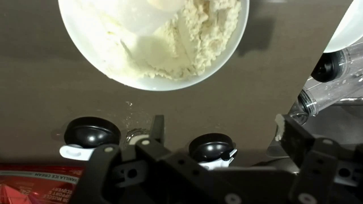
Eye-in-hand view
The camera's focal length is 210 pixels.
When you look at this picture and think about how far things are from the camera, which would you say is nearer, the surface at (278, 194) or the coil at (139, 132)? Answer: surface at (278, 194)
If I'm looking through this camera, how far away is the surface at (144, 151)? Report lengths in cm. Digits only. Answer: 10.8
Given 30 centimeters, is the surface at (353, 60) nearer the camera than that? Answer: No.
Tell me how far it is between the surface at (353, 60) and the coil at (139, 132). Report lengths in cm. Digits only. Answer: 54.8
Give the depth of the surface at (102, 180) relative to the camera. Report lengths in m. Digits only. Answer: 0.087
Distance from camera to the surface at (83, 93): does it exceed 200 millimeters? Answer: Yes.
